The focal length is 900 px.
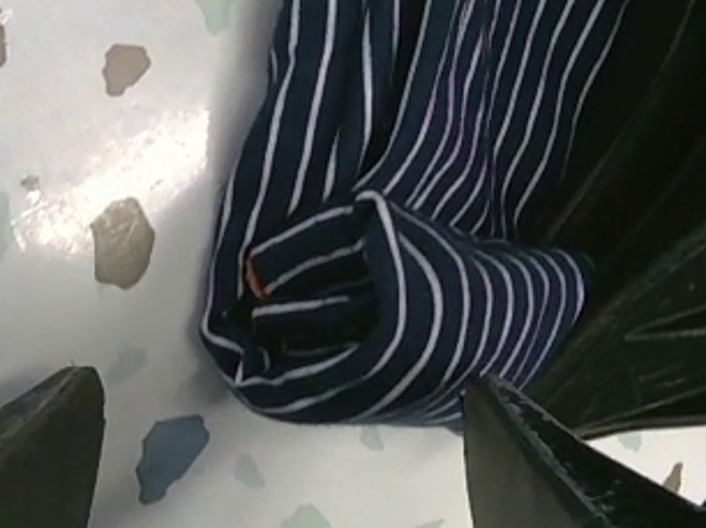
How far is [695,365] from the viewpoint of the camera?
0.596 ft

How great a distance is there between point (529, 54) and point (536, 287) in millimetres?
58

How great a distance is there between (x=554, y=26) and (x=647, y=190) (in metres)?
0.04

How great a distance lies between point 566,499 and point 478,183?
107 mm

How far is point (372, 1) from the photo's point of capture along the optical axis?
0.17 metres

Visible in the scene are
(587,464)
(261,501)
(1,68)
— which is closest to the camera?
(587,464)

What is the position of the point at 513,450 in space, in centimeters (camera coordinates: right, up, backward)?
(2.0, -2.4, -11.5)

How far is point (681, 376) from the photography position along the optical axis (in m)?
0.18

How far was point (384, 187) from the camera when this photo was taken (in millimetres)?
178

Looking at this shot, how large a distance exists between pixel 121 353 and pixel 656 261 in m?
0.10

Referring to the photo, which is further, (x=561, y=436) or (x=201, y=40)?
(x=201, y=40)

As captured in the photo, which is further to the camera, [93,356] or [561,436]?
[93,356]

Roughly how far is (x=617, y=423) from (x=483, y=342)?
1.77 inches

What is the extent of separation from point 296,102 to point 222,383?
5.7cm

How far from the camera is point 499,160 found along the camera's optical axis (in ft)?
0.64

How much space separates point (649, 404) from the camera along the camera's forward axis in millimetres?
186

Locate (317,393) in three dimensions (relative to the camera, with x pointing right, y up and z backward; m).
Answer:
(-0.006, -0.023, -0.159)

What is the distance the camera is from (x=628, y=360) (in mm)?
178

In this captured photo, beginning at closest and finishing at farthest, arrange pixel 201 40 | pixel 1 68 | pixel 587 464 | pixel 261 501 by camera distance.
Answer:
1. pixel 587 464
2. pixel 1 68
3. pixel 201 40
4. pixel 261 501

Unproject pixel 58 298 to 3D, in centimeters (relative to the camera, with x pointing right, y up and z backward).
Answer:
(-5.1, -0.6, -15.4)

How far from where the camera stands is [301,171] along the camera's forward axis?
17.0 centimetres

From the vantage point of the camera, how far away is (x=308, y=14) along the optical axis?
168 mm
